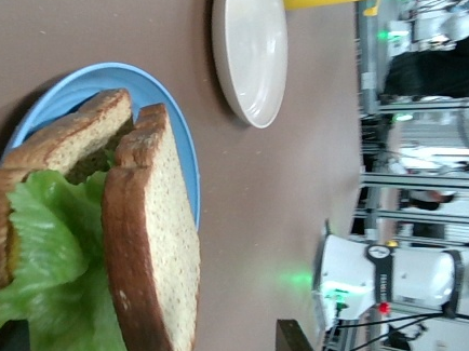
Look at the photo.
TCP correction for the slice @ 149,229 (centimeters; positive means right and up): -0.2, +3.8
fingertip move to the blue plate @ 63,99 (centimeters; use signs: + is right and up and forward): -5.9, +9.6, +9.0
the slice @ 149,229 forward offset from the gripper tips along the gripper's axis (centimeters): 0.6
